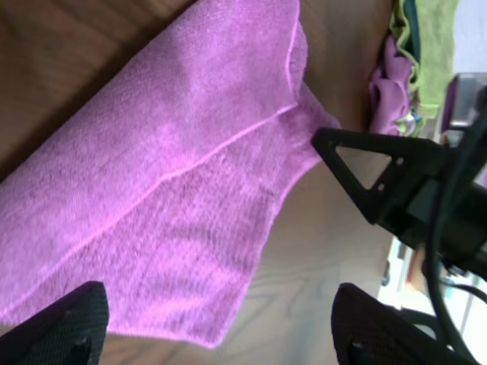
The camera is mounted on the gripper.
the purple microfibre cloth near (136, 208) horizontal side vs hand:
left
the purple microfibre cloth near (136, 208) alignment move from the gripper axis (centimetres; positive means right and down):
(-5.0, 3.3)
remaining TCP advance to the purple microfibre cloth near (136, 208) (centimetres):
10.8
